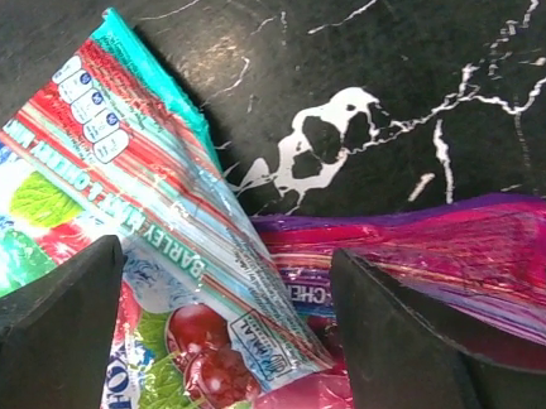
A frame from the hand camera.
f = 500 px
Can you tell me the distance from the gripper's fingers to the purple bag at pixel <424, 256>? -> 59 mm away.
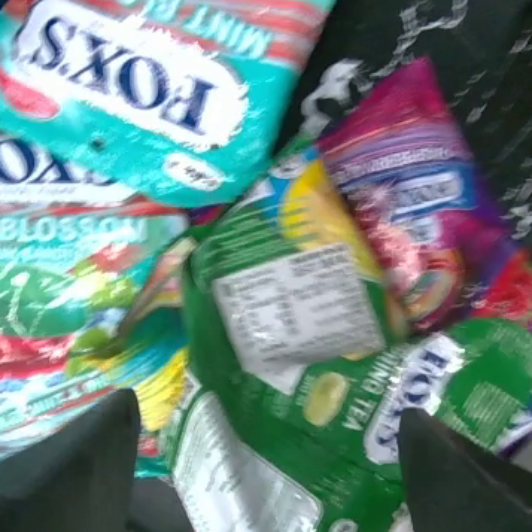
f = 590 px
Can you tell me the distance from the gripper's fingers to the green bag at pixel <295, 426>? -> 51 mm away.
